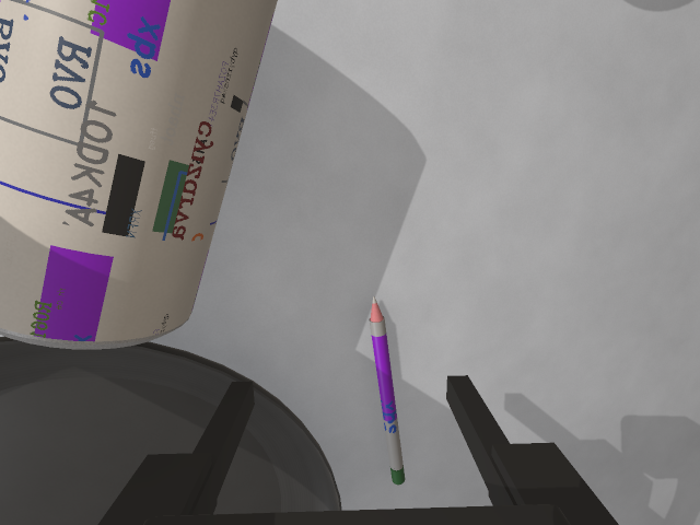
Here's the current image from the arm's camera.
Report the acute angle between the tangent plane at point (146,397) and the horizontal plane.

0 degrees

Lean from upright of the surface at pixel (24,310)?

82 degrees

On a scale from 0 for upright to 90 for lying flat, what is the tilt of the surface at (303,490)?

67 degrees

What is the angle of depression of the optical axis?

69 degrees

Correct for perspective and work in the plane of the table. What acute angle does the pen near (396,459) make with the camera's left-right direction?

81 degrees

